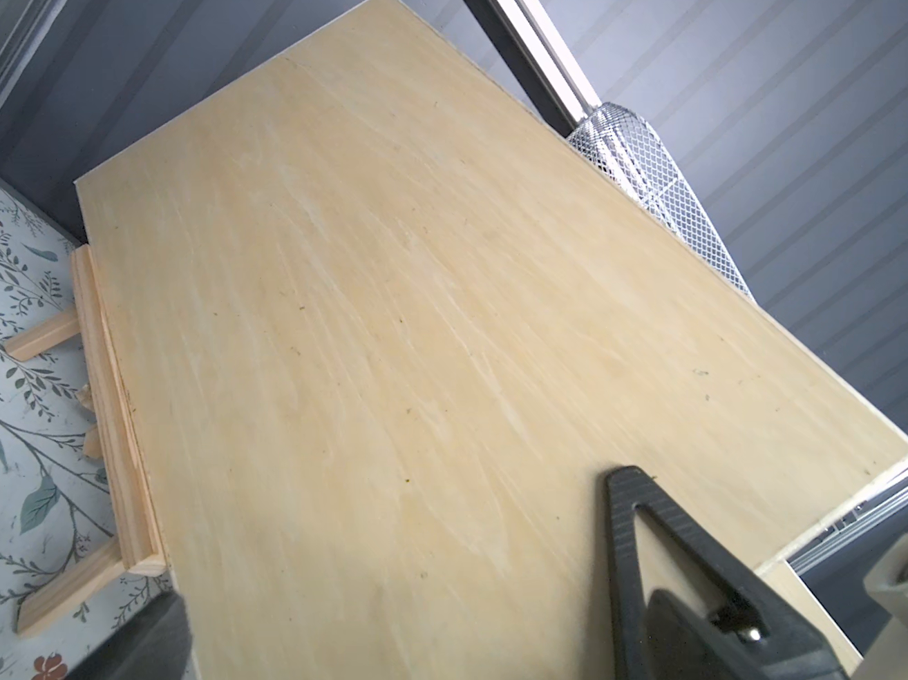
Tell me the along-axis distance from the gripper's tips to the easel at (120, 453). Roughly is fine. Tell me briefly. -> 131 mm more.
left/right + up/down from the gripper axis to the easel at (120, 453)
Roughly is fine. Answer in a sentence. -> Aligning the claw with the easel at (120, 453) in gripper coordinates takes 151 mm to the left and 65 mm down.
